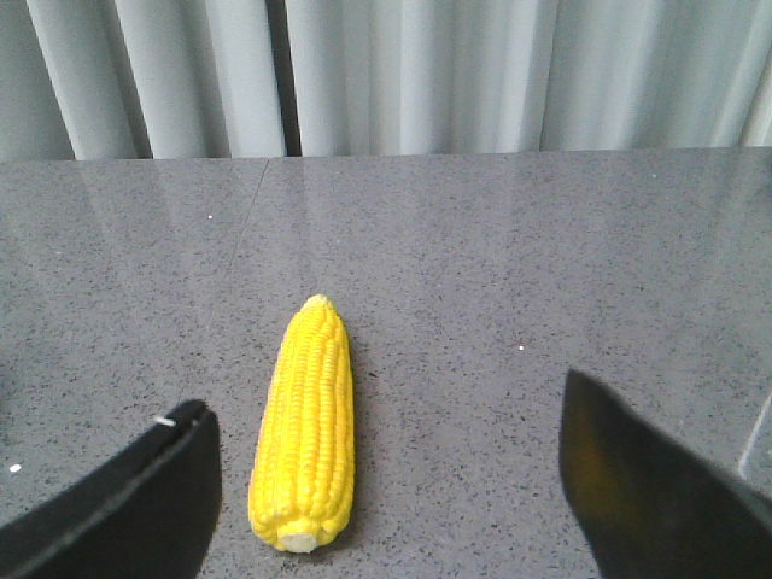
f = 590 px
**Question:** In this picture, the corn is left of the gripper or right?
[A] right
[B] left
**Answer:** [B] left

